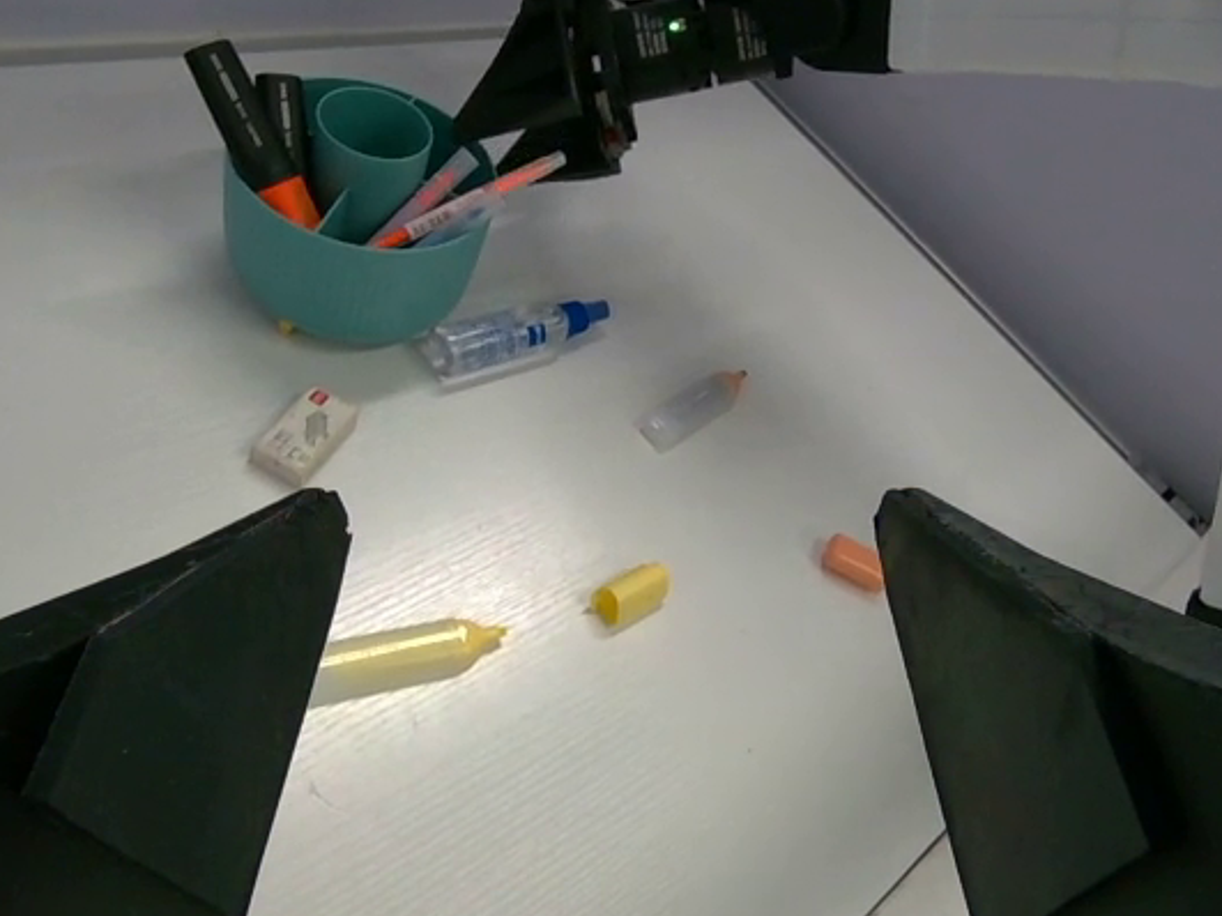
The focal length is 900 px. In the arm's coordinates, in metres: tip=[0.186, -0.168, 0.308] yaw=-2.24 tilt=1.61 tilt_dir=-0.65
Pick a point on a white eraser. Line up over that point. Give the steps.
White eraser: at (318, 422)
Where the gripper would land: (373, 913)
Gap right in the image ≈ -0.074 m
Gap up in the image ≈ 0.224 m
Image right, in the arm's axes = (cos(yaw), sin(yaw)) = (cos(-2.24), sin(-2.24)) = (-0.620, -0.784)
Image up, in the arm's axes = (-sin(yaw), cos(yaw)) = (0.784, -0.620)
Move = gap right × image right + gap up × image up = -0.074 × (-0.620, -0.784) + 0.224 × (0.784, -0.620) = (0.221, -0.081) m
New position = tip + move = (0.186, -0.168) + (0.221, -0.081) = (0.407, -0.249) m
Length of the move = √(0.221² + (-0.081)²) = 0.235 m
Lined up already (within 0.02 m)? 0.235 ≥ 0.02, so no
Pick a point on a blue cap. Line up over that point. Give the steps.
Blue cap: at (583, 314)
Where the gripper would land: (373, 913)
Gap right in the image ≈ 0.064 m
Gap up in the image ≈ 0.351 m
Image right, in the arm's axes = (cos(yaw), sin(yaw)) = (cos(-2.24), sin(-2.24)) = (-0.620, -0.784)
Image up, in the arm's axes = (-sin(yaw), cos(yaw)) = (0.784, -0.620)
Move = gap right × image right + gap up × image up = 0.064 × (-0.620, -0.784) + 0.351 × (0.784, -0.620) = (0.236, -0.268) m
New position = tip + move = (0.186, -0.168) + (0.236, -0.268) = (0.422, -0.436) m
Length of the move = √(0.236² + (-0.268)²) = 0.357 m
Lined up already (within 0.02 m)? 0.357 ≥ 0.02, so no
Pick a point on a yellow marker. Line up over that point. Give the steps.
Yellow marker: at (431, 652)
Where the gripper would land: (373, 913)
Gap right in the image ≈ 0.005 m
Gap up in the image ≈ 0.110 m
Image right, in the arm's axes = (cos(yaw), sin(yaw)) = (cos(-2.24), sin(-2.24)) = (-0.620, -0.784)
Image up, in the arm's axes = (-sin(yaw), cos(yaw)) = (0.784, -0.620)
Move = gap right × image right + gap up × image up = 0.005 × (-0.620, -0.784) + 0.110 × (0.784, -0.620) = (0.083, -0.072) m
New position = tip + move = (0.186, -0.168) + (0.083, -0.072) = (0.269, -0.240) m
Length of the move = √(0.083² + (-0.072)²) = 0.110 m
Lined up already (within 0.02 m)? 0.110 ≥ 0.02, so no
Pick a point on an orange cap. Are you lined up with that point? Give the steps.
Orange cap: at (850, 560)
Where the gripper would land: (373, 913)
Gap right in the image ≈ 0.248 m
Gap up in the image ≈ 0.210 m
Image right, in the arm's axes = (cos(yaw), sin(yaw)) = (cos(-2.24), sin(-2.24)) = (-0.620, -0.784)
Image up, in the arm's axes = (-sin(yaw), cos(yaw)) = (0.784, -0.620)
Move = gap right × image right + gap up × image up = 0.248 × (-0.620, -0.784) + 0.210 × (0.784, -0.620) = (0.011, -0.325) m
New position = tip + move = (0.186, -0.168) + (0.011, -0.325) = (0.197, -0.493) m
Length of the move = √(0.011² + (-0.325)²) = 0.325 m
Lined up (within 0.02 m)? 0.325 ≥ 0.02, so no
